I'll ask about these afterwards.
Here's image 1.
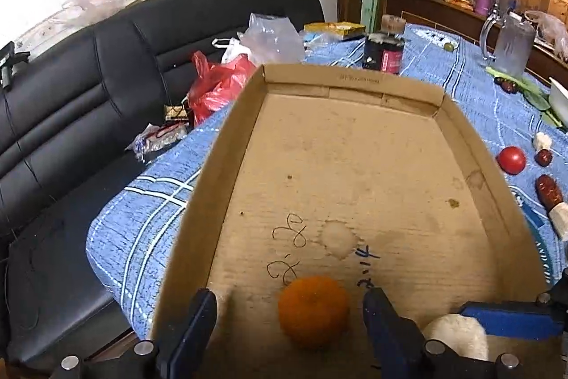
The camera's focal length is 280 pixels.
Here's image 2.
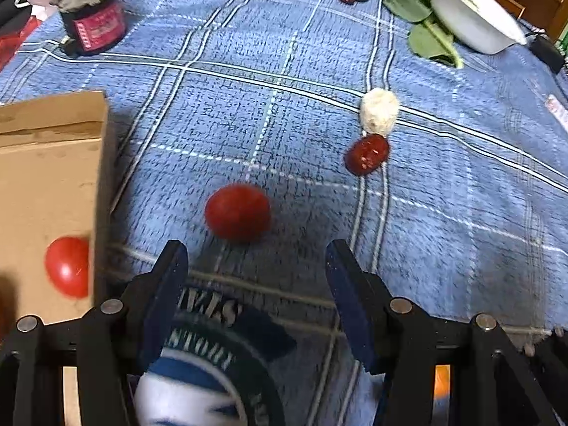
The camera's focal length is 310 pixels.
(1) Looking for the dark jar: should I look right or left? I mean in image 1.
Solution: right
